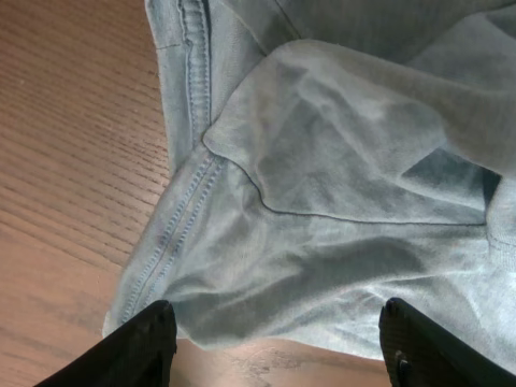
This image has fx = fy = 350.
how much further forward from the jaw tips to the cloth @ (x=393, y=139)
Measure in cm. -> Approx. 6.7 cm.
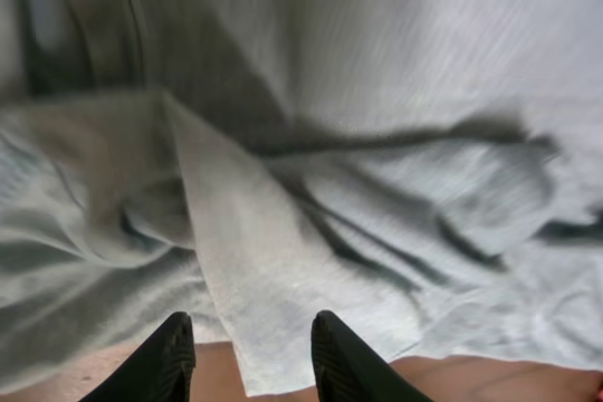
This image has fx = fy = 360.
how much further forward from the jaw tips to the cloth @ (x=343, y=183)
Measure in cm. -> Approx. 5.7 cm.
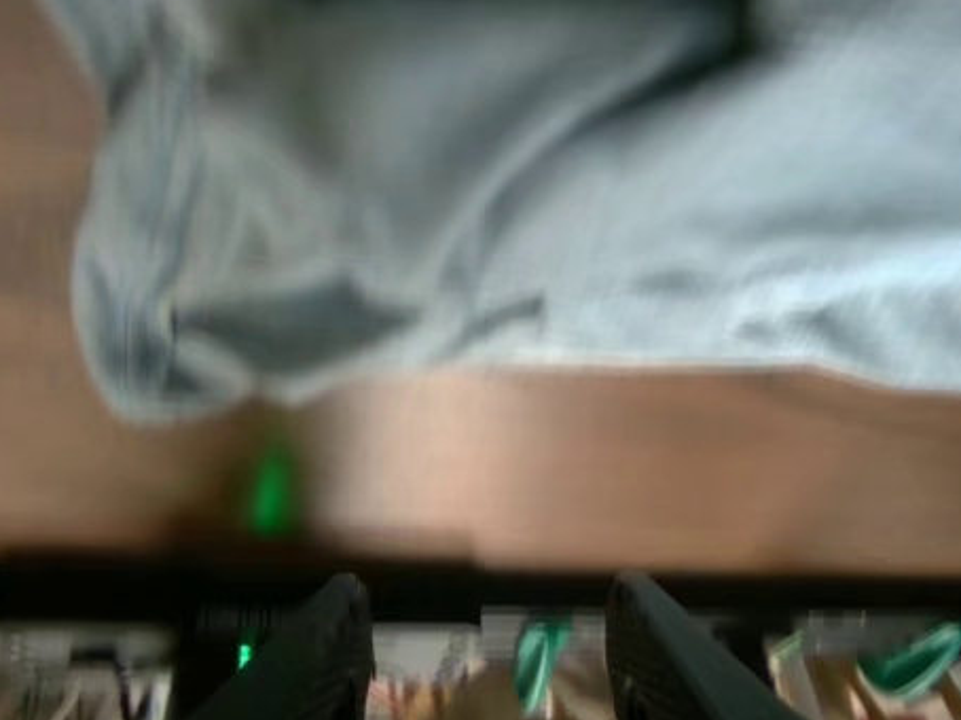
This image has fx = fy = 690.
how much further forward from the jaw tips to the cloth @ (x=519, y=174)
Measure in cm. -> Approx. 9.4 cm.
